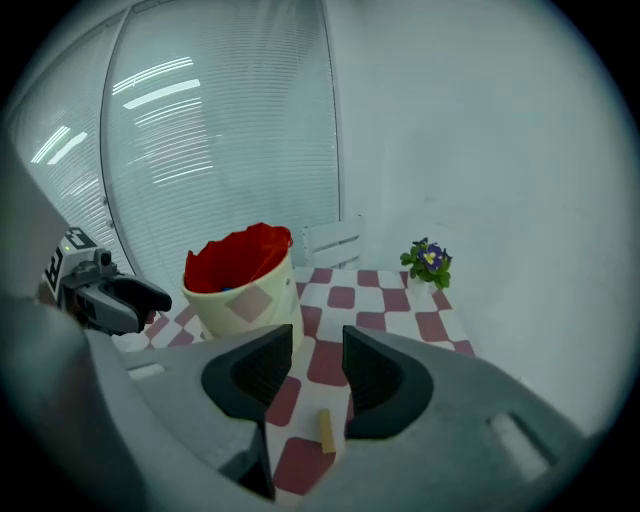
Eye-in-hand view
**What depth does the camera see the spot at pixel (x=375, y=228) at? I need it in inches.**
34.9in.

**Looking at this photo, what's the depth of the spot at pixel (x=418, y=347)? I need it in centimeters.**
5.8cm.

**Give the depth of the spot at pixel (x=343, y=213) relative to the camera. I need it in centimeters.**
77.3cm.

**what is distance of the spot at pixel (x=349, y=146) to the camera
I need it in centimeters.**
63.4cm.

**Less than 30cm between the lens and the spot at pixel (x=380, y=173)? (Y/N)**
N.

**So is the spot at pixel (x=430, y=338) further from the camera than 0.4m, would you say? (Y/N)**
N.

